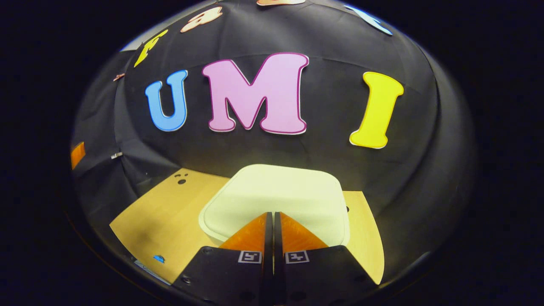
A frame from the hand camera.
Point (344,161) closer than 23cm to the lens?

no

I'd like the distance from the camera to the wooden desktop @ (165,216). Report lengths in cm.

38.6cm

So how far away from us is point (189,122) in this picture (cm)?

46.4cm

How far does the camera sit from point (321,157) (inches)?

17.3in

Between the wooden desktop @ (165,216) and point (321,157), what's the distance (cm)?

67.8cm

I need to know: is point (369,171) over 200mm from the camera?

yes

